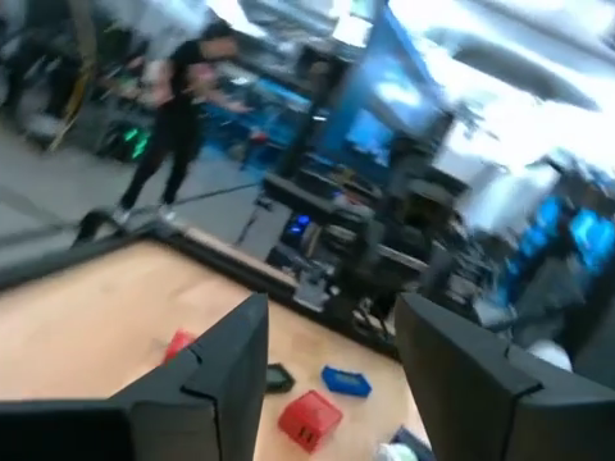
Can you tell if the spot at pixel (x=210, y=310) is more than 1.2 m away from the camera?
No.
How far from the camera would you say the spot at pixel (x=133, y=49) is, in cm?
Approx. 448.9 cm.
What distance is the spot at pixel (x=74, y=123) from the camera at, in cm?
Approx. 430.3 cm.
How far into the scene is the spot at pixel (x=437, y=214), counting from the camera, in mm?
Approx. 471 mm.
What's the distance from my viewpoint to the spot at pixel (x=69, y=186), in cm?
Approx. 328.7 cm.
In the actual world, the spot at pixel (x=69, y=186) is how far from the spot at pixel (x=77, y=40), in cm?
Approx. 180.8 cm.
